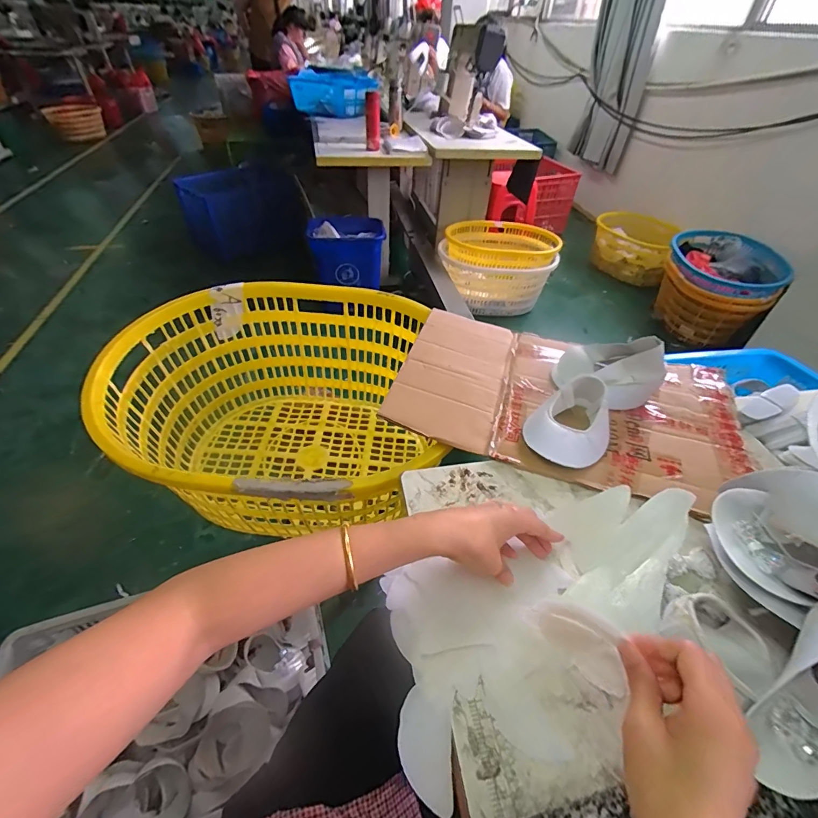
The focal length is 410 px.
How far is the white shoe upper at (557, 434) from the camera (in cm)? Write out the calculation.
Endpoints: (580, 375), (580, 469)
Actual size ≈ 13.1 cm
Size in pixels = 469 - 375 = 94 px
Depth = focal length × actual size / size in pixels = 410 × 13.1 / 94 = 57.1 cm
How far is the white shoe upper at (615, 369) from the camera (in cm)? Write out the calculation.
Endpoints: (551, 381), (665, 366)
Actual size ≈ 17.6 cm
Size in pixels = √((665 - 551)² + (381 - 366)²) = 115 px
Depth = focal length × actual size / size in pixels = 410 × 17.6 / 115 = 62.7 cm
